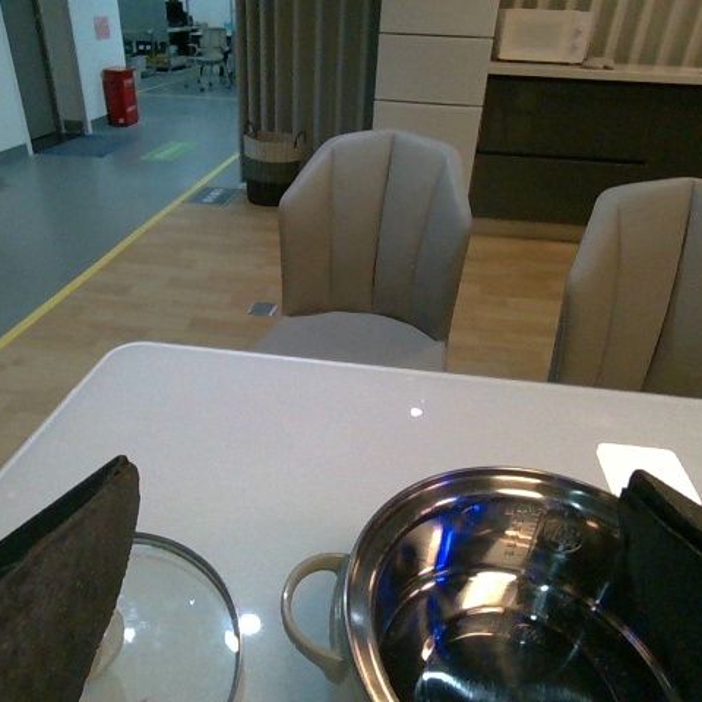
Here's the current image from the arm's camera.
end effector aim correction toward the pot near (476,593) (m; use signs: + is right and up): (+0.103, -0.290)
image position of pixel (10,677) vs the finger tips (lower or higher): lower
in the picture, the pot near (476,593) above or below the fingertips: below
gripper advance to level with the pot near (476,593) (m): 0.204
